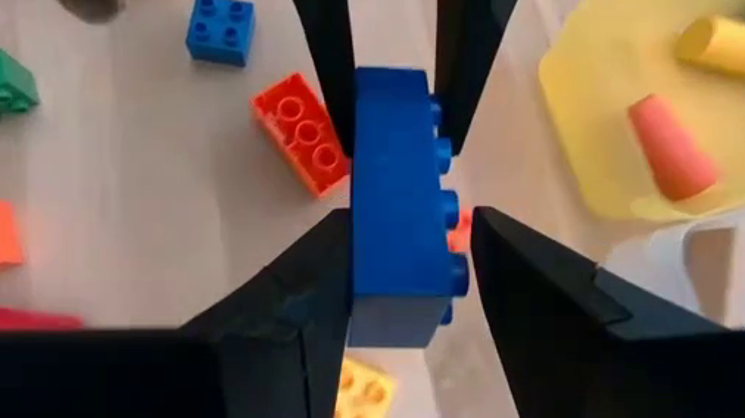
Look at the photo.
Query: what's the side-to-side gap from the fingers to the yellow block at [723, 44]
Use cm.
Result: For the yellow block at [723, 44]: 21.7 cm to the right.
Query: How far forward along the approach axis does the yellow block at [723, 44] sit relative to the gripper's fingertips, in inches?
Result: About 8.4 in.
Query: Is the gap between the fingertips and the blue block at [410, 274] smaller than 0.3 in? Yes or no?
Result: No.
